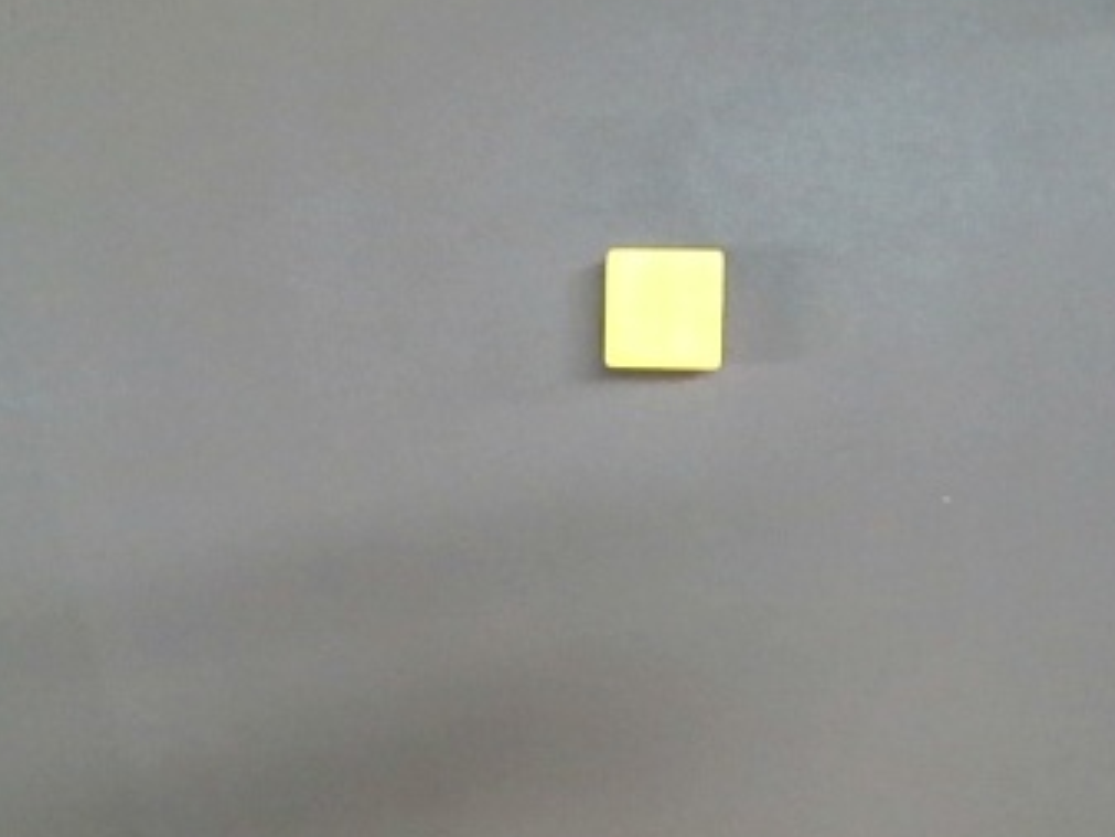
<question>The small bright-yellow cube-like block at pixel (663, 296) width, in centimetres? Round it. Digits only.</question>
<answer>5</answer>
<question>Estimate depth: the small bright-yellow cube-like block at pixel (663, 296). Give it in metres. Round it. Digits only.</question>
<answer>0.55</answer>
